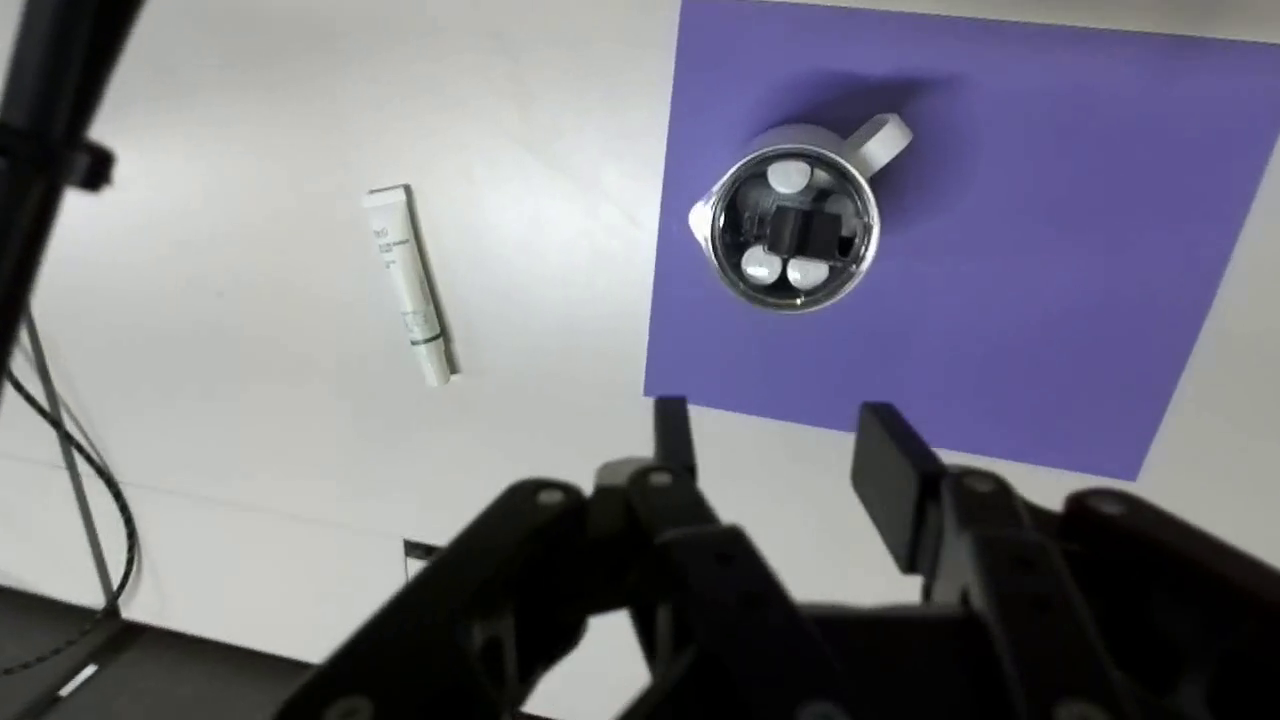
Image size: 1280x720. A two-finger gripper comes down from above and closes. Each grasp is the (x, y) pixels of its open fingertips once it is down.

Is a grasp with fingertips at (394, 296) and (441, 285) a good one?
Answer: Yes

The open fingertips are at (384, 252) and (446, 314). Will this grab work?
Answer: No

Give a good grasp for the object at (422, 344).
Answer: [[391, 294], [444, 288]]

